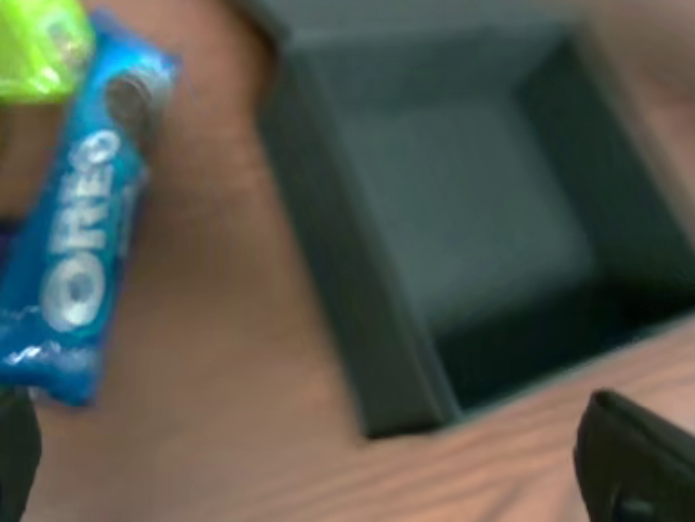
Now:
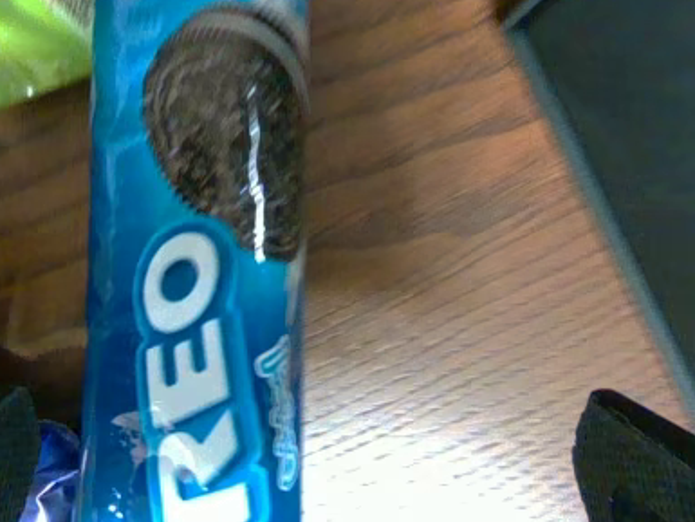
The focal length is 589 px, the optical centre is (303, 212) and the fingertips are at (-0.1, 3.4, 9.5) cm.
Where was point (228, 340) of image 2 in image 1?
[114, 174]
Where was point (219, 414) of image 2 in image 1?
[103, 201]
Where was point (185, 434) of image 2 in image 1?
[87, 202]
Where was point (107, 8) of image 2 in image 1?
[96, 64]
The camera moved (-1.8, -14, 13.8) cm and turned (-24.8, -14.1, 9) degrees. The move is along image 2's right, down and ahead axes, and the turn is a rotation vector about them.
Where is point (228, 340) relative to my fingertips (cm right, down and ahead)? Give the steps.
In image 1: (114, 174)
Lens distortion: small
With the camera's turn undone = (114, 174) rotated by (24.8, 14.1, -9) degrees = (229, -76)
Shift in y = -76 − 340 = -416 px
Pixels from centre = -76 − 212 = -288 px
Depth = (focal length × move down − pixels from centre × move ahead) / shift = (589 × (-14) − (-288) × 13.8) / (-416) = (-8246 − (-3974.4)) / (-416) = -4271.6 / (-416) = 10.3 cm
Right of the camera = (x − centre x) × depth / focal length = (228 − 303) × 10.3 / 589 = -1.3 cm
Down from the camera = (y − centre y) × depth / focal length = (340 − 212) × 10.3 / 589 = 2.2 cm
From the fingertips = (right, down, depth) − fingertips = (-1.3, 2.2, 10.3) − (-0.1, 3.4, 9.5) = (-1.2, -1.2, 0.8) cm
Between the fingers? maybe
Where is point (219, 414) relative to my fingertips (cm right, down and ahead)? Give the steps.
In image 1: (103, 201)
Lens distortion: small
With the camera's turn undone = (103, 201) rotated by (24.8, 14.1, -9) degrees = (225, -42)
Shift in y = -42 − 414 = -456 px
Pixels from centre = -42 − 212 = -254 px
Depth = (focal length × move down − pixels from centre × move ahead) / shift = (589 × (-14) − (-254) × 13.8) / (-456) = (-8246 − (-3505.2)) / (-456) = -4740.8 / (-456) = 10.4 cm
Right of the camera = (x − centre x) × depth / focal length = (219 − 303) × 10.4 / 589 = -1.5 cm
Down from the camera = (y − centre y) × depth / focal length = (414 − 212) × 10.4 / 589 = 3.6 cm
From the fingertips = (right, down, depth) − fingertips = (-1.5, 3.6, 10.4) − (-0.1, 3.4, 9.5) = (-1.4, 0.2, 0.9) cm
Between the fingers? maybe
